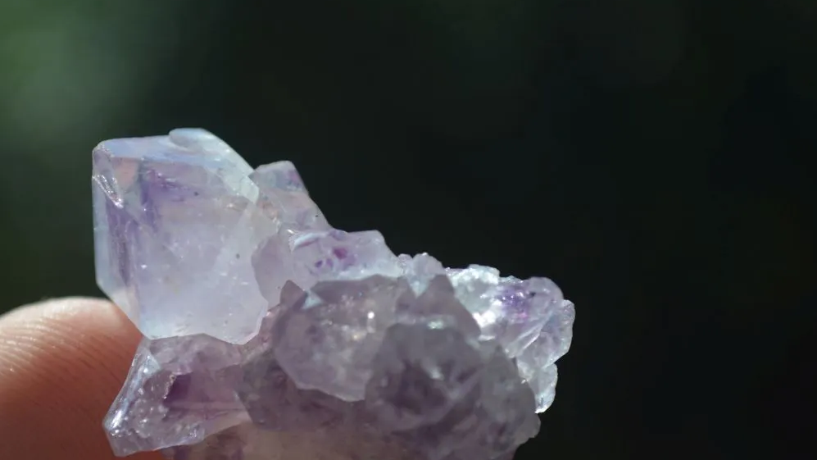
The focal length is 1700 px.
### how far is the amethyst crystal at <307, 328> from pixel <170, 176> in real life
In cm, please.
1.7 centimeters.

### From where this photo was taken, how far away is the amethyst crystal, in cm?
11.7 centimeters.

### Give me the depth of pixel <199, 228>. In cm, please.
12.5 centimeters.

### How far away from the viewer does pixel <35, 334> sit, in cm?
13.7 centimeters.

